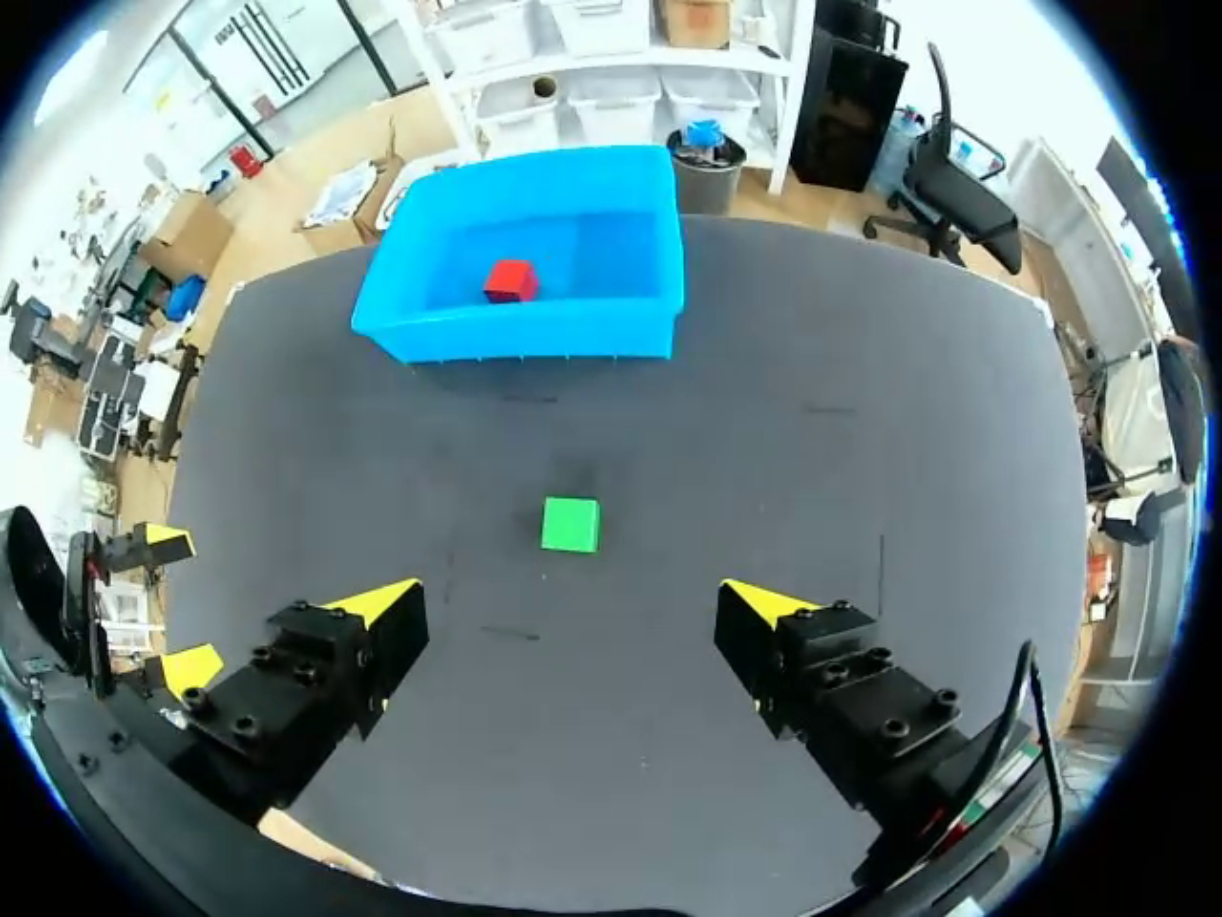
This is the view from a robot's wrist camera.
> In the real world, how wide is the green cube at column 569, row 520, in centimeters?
around 3.1 cm
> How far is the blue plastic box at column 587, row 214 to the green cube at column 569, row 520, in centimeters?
around 26.4 cm
